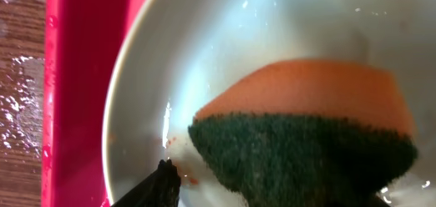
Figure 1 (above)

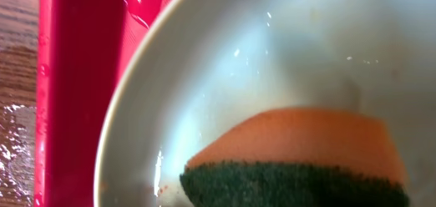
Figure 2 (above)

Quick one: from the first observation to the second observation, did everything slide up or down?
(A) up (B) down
B

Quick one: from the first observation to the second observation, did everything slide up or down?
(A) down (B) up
A

